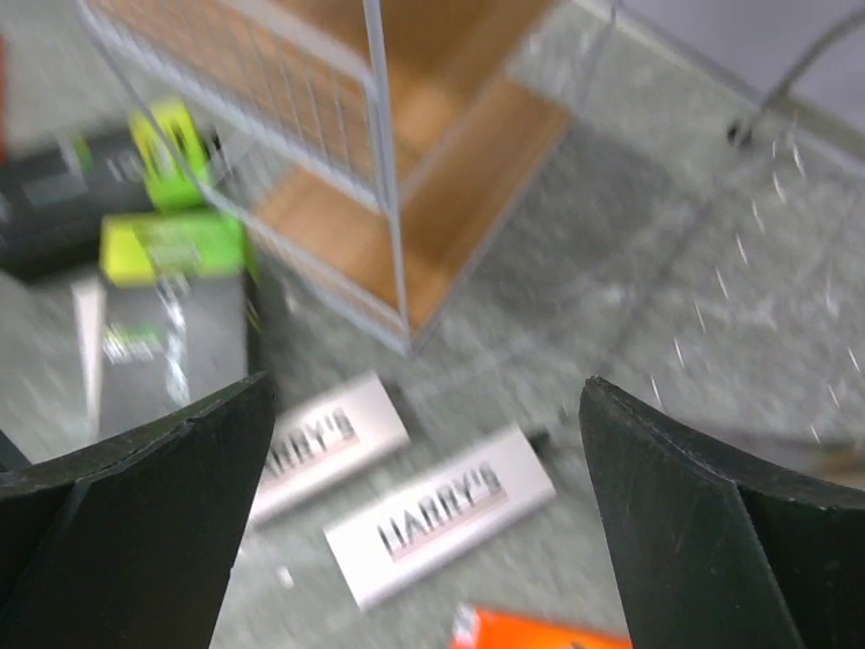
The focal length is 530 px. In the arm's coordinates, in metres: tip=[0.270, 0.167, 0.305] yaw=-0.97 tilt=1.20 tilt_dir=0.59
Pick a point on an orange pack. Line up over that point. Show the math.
Orange pack: at (479, 628)
Spot straight below the gripper: (426, 463)
Offset right in the image ≈ 0.040 m
Offset up in the image ≈ -0.117 m
Image right, in the arm's axes = (cos(yaw), sin(yaw)) = (cos(-0.97), sin(-0.97)) = (0.565, -0.825)
Image up, in the arm's axes = (-sin(yaw), cos(yaw)) = (0.825, 0.565)
Move = offset right × image right + offset up × image up = 0.040 × (0.565, -0.825) + (-0.117) × (0.825, 0.565) = (-0.074, -0.099) m
Target = tip + move = (0.270, 0.167) + (-0.074, -0.099) = (0.196, 0.068) m
Length of the move = √((-0.074)² + (-0.099)²) = 0.124 m
Lined up to begin with (within 0.02 m)? 0.124 ≥ 0.02, so no
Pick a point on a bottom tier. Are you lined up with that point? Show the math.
Bottom tier: at (484, 168)
Spot straight below the gripper: (426, 463)
Offset right in the image ≈ 0.051 m
Offset up in the image ≈ 0.271 m
Image right, in the arm's axes = (cos(yaw), sin(yaw)) = (cos(-0.97), sin(-0.97)) = (0.565, -0.825)
Image up, in the arm's axes = (-sin(yaw), cos(yaw)) = (0.825, 0.565)
Move = offset right × image right + offset up × image up = 0.051 × (0.565, -0.825) + 0.271 × (0.825, 0.565) = (0.252, 0.111) m
Target = tip + move = (0.270, 0.167) + (0.252, 0.111) = (0.522, 0.278) m
Length of the move = √(0.252² + 0.111²) = 0.275 m
Lined up (within 0.02 m)? 0.275 ≥ 0.02, so no
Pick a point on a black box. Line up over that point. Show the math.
Black box: at (179, 273)
Spot straight below the gripper: (426, 463)
Offset right in the image ≈ -0.184 m
Offset up in the image ≈ 0.127 m
Image right, in the arm's axes = (cos(yaw), sin(yaw)) = (cos(-0.97), sin(-0.97)) = (0.565, -0.825)
Image up, in the arm's axes = (-sin(yaw), cos(yaw)) = (0.825, 0.565)
Move = offset right × image right + offset up × image up = -0.184 × (0.565, -0.825) + 0.127 × (0.825, 0.565) = (0.001, 0.224) m
Target = tip + move = (0.270, 0.167) + (0.001, 0.224) = (0.271, 0.391) m
Length of the move = √(0.001² + 0.224²) = 0.224 m
Lined up to begin with (within 0.02 m)? 0.224 ≥ 0.02, so no
